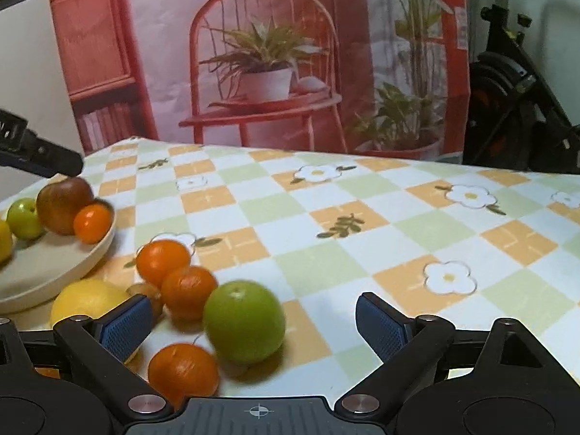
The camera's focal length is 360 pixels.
the green apple at [242, 314] range from camera	18 cm
grip width for the green apple at [242, 314]	4 cm
the plate at [40, 268] depth from viewpoint	30 cm
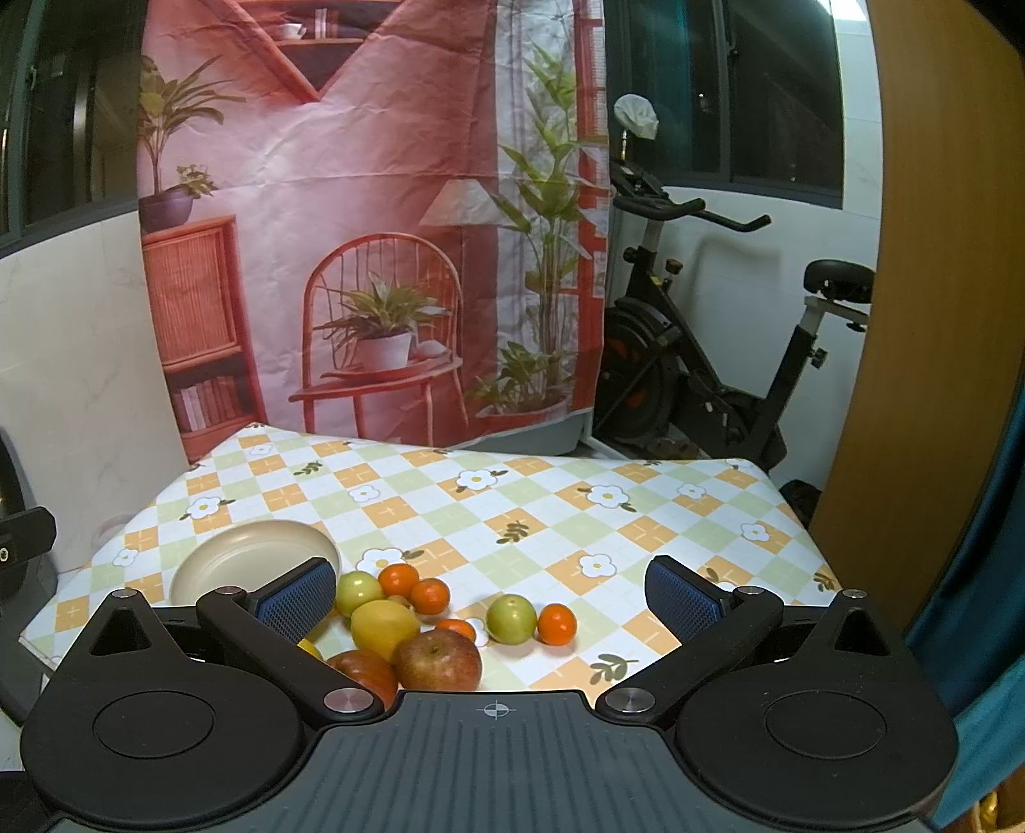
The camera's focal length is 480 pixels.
the red apple at [435, 660] range from camera	33 cm
grip width for the green fruit at [510, 614]	4 cm
the small orange at [428, 597] depth from viewpoint	43 cm
